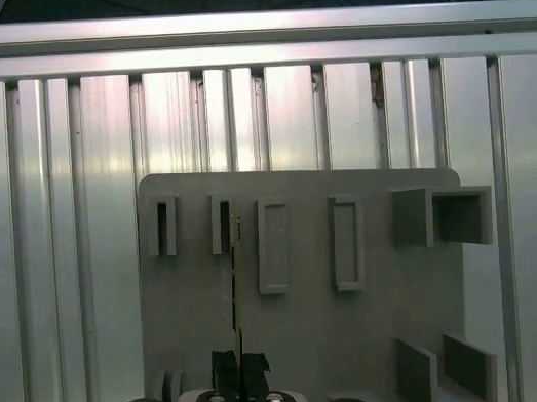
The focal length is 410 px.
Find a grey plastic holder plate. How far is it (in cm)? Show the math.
Position in the image: (333, 295)
Edges: (142, 294), (462, 292)
Apparent span = √((462 - 142)² + (294 - 292)²) = 320 px
Physical span ≈ 20.5 cm
Depth = focal length · physical span / apparent span = 410 · 20.5 / 320 = 26.3 cm
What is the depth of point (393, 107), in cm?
26.9
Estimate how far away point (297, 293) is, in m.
0.256
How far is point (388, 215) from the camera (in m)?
0.257
